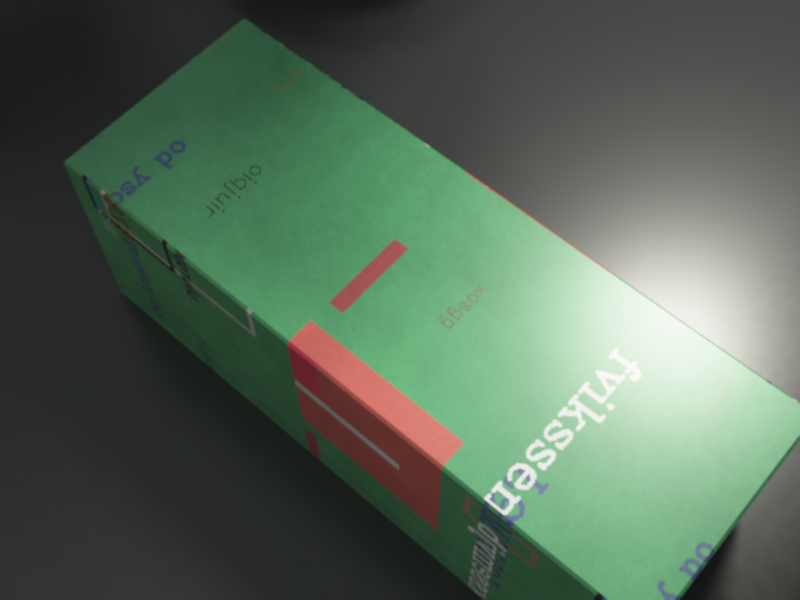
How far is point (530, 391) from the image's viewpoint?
274 mm

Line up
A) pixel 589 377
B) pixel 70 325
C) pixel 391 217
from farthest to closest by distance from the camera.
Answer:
1. pixel 70 325
2. pixel 391 217
3. pixel 589 377

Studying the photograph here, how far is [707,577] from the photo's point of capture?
0.325 metres

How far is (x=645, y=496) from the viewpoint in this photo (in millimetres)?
261

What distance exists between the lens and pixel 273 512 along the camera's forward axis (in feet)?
1.100

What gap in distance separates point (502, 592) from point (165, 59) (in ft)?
0.774

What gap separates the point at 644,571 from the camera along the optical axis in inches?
9.93

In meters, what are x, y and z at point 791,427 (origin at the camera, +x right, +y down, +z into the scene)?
(0.093, 0.030, 0.269)

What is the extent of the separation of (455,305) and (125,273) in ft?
0.387

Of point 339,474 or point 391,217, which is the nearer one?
point 391,217

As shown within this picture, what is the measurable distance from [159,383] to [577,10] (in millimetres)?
212

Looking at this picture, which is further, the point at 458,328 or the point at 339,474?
the point at 339,474

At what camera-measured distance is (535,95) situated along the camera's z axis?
1.352ft

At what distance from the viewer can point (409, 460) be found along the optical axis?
0.911 feet

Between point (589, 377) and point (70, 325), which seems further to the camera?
point (70, 325)

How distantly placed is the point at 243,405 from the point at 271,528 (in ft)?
0.135

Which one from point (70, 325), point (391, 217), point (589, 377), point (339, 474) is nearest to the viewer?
point (589, 377)

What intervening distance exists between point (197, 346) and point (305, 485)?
0.180ft

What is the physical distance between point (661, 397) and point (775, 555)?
88 millimetres

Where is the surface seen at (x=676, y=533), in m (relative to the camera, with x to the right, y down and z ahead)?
(0.063, 0.053, 0.256)

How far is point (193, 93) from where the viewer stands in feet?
1.050

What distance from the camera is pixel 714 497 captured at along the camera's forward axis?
0.854 ft

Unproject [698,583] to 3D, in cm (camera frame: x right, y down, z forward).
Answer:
(8.6, 8.1, 32.4)
